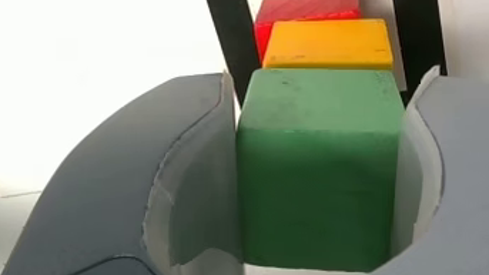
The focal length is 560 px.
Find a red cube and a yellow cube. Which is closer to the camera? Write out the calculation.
Red cube: pixel (334, 2), depth ≈ 22.0 cm
Yellow cube: pixel (300, 43), depth ≈ 18.6 cm
Comparison: 18.6 < 22.0
Closer: yellow cube
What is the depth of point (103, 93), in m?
0.284
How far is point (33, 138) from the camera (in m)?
0.306
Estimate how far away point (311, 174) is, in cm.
11.7
